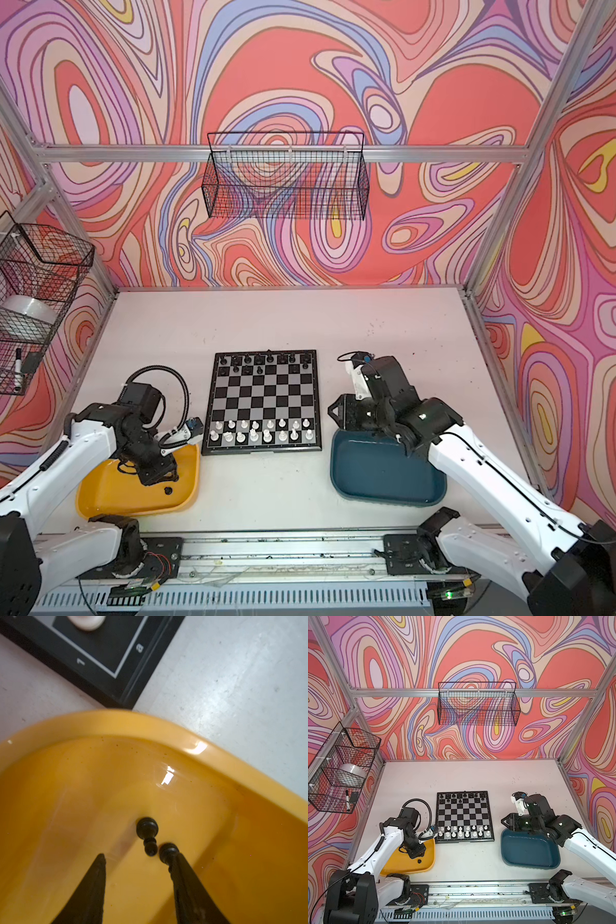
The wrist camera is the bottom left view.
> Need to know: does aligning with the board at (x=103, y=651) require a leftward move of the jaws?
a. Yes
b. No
a
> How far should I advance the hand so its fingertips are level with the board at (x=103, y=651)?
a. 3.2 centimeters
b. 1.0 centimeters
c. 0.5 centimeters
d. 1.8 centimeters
a
